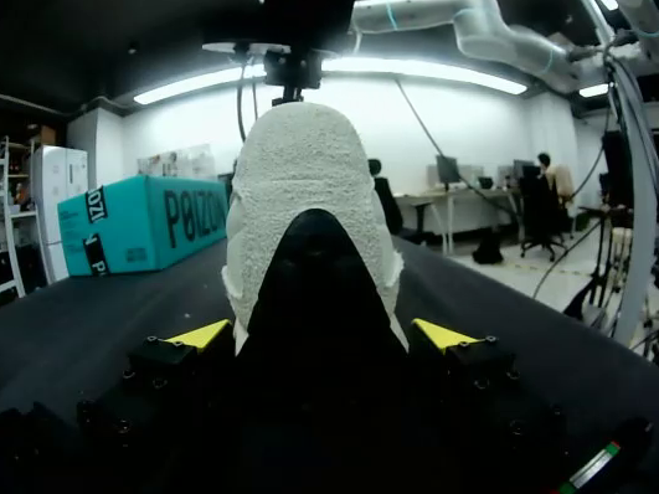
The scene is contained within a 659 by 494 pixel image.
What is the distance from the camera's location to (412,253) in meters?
0.334

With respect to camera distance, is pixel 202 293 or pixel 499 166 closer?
pixel 202 293

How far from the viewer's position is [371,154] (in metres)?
3.236

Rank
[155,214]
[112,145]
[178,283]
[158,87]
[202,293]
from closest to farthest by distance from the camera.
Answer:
1. [202,293]
2. [178,283]
3. [155,214]
4. [158,87]
5. [112,145]

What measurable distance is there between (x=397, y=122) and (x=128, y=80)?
383.4cm

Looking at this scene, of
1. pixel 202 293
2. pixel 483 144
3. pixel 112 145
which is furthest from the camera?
pixel 483 144

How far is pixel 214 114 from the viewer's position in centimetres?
295.0

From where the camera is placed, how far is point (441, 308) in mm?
175

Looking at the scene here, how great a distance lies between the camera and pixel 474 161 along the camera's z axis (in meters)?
3.391

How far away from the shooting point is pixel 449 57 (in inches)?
102.39

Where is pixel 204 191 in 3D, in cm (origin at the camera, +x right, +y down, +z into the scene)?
(-29.4, -12.8, 55.7)

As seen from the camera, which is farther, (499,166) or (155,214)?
(499,166)

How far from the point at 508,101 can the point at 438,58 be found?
188.1 centimetres

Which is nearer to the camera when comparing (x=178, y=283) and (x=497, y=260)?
(x=178, y=283)

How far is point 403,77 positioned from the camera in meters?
3.129

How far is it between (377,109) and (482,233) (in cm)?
248.6

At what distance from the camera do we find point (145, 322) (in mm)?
182

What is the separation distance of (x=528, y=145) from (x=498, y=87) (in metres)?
1.200

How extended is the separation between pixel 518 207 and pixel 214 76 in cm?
451.5

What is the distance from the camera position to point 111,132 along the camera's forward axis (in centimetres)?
248.5

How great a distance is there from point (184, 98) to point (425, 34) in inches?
137.71

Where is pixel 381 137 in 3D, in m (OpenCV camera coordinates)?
(0.699, -1.447, 3.216)

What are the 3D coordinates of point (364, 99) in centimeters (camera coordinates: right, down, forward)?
(48.2, -197.5, 312.2)
